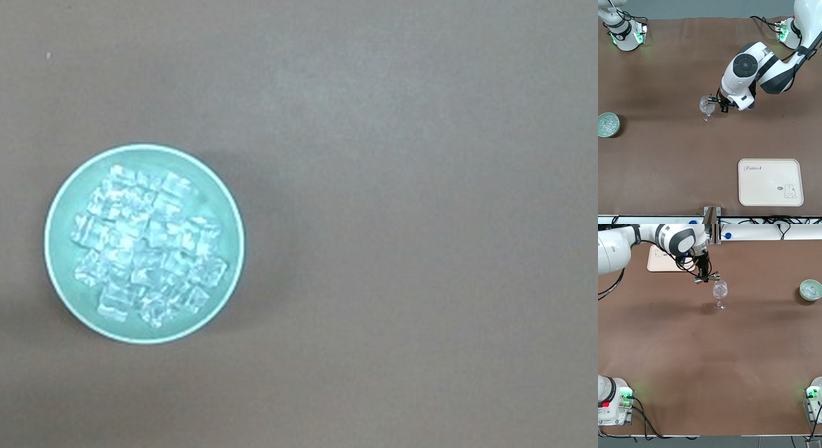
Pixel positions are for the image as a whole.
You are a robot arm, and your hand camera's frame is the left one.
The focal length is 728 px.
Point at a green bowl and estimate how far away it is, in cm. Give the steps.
Location: (62, 276)
Edge pixels: (44, 244), (244, 244)
Apparent span = 244 − 44 = 200 px
Actual span ≈ 13.6 cm
Depth = focal length × actual span / apparent span = 728 × 13.6 / 200 = 49.5 cm
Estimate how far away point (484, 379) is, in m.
0.550
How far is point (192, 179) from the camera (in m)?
0.511
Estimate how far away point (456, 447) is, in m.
0.557
